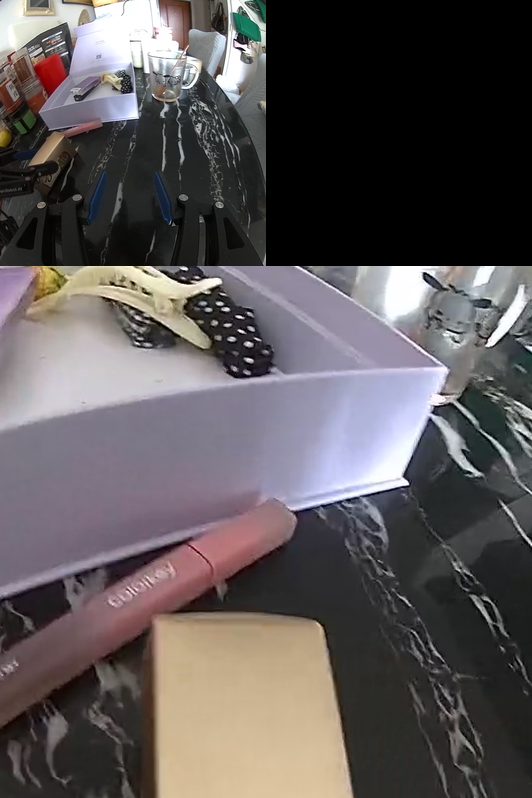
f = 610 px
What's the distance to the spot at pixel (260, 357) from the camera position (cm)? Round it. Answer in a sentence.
The z-distance from the camera to the spot at pixel (260, 357) is 27cm.
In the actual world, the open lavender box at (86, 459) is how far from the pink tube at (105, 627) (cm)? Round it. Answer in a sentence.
The actual distance between the open lavender box at (86, 459) and the pink tube at (105, 627) is close to 4cm.
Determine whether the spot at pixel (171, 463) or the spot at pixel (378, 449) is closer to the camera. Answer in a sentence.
In this photo, of the spot at pixel (171, 463) and the spot at pixel (378, 449), the one closer to the camera is the spot at pixel (171, 463).
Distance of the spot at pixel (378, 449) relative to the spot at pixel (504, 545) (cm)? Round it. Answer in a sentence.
Taking depth into account, the spot at pixel (504, 545) and the spot at pixel (378, 449) are 7cm apart.
